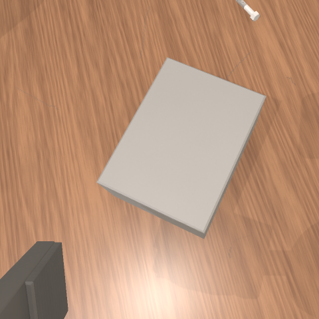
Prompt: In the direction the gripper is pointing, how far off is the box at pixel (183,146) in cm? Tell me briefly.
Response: 5.0cm along the approach axis.

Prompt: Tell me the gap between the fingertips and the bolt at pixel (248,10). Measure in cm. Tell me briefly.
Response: roughly 15.4cm

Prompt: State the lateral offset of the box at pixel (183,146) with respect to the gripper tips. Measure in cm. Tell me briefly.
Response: 1.0cm to the left, approximately.

